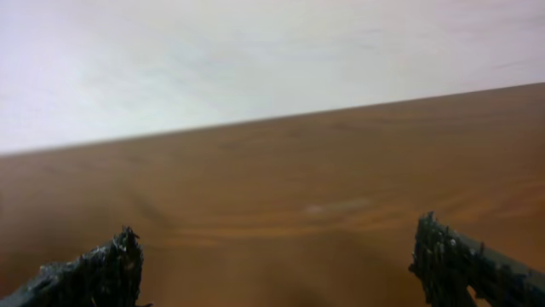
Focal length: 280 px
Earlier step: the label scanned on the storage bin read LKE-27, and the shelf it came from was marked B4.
Roughly how far is the pale wall seen at (256, 60) from the surface at (341, 224) in the actual scene? No need to be exact.
About 37 cm
Quick one: depth of the surface at (540, 115)? No need to be exact.
About 46 cm
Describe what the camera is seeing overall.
A blurry brown surface fills most of the view, with a pale, whitish area above it along a slightly tilted edge. Two dark, rough-looking gripper fingertips show at the lower left and lower right. No distinct object can be made out between them.
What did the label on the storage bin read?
LKE-27
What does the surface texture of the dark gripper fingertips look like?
Rough and bumpy, with shiny specks
